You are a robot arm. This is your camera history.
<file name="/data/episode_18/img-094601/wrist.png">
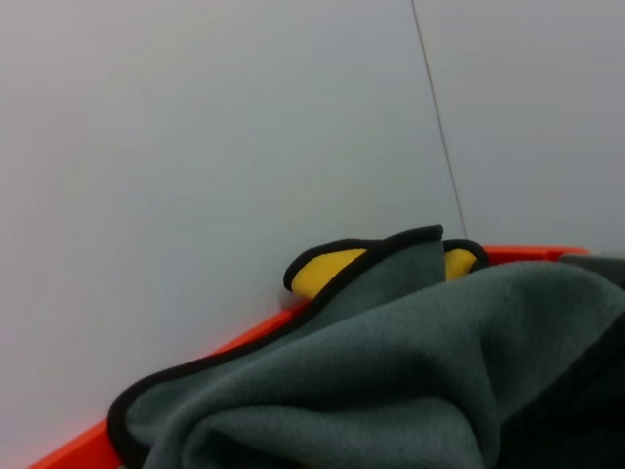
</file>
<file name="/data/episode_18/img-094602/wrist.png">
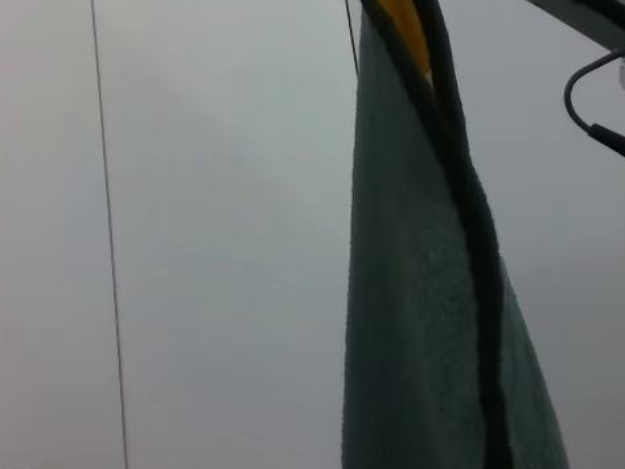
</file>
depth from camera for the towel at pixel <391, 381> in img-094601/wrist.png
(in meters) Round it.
Maybe 0.23 m.
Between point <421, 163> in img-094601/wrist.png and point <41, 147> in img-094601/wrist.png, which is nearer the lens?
Point <41, 147> in img-094601/wrist.png is the nearer one.
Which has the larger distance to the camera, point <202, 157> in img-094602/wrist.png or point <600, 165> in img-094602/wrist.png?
Point <600, 165> in img-094602/wrist.png is more distant.
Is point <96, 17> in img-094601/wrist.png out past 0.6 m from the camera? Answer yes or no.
No
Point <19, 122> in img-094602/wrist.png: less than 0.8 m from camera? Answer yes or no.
Yes
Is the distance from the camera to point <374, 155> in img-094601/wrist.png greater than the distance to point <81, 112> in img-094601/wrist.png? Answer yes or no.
Yes
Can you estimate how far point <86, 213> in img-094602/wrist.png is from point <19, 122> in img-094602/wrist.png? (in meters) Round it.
Roughly 0.08 m.
